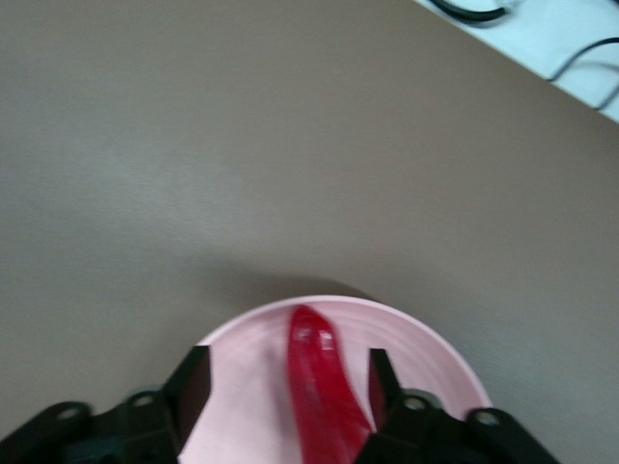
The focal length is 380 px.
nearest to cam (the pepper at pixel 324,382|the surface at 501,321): pepper at pixel 324,382
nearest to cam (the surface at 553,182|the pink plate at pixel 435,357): pink plate at pixel 435,357
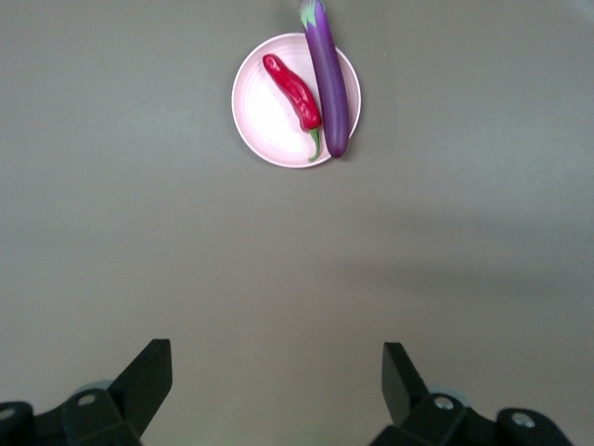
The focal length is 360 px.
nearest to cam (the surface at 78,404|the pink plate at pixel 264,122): surface at 78,404
